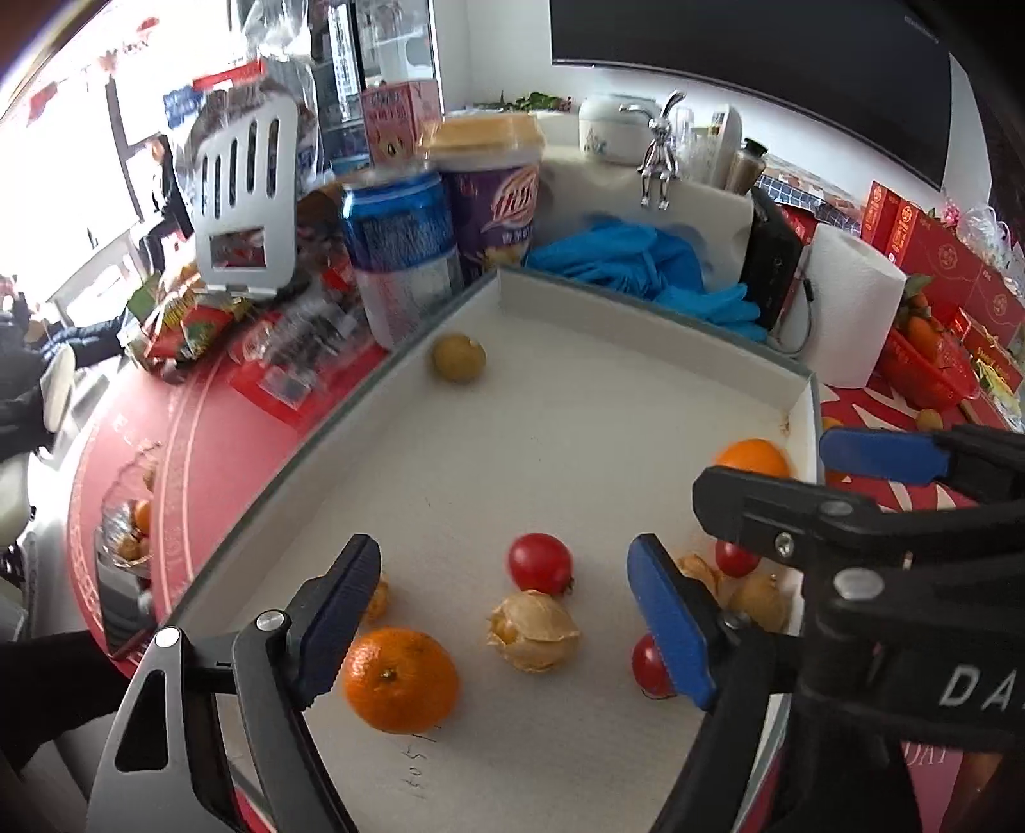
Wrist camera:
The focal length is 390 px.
Suppose a haze effect is added that grows stronger toward the top of the picture; which of the smooth yellowish fruit located at (459, 359) or the dimpled mandarin located at (401, 678) looks hazier? Answer in JSON.
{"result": "the smooth yellowish fruit"}
If the two were slid sideways, each keeping its distance from the camera, until they overlapped in the picture, which of the papery husked berry or the smooth yellowish fruit located at (459, 359) would be on top? Answer in JSON.
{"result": "the papery husked berry"}
Cropping in from just one edge, from which edge, top or bottom, would the dimpled mandarin located at (401, 678) survive longer than the smooth yellowish fruit located at (459, 359)? Answer in JSON.
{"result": "top"}
Pulled directly away from the camera, would the dimpled mandarin located at (401, 678) lead the way ahead of the smooth yellowish fruit located at (459, 359)? Answer in JSON.
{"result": "no"}
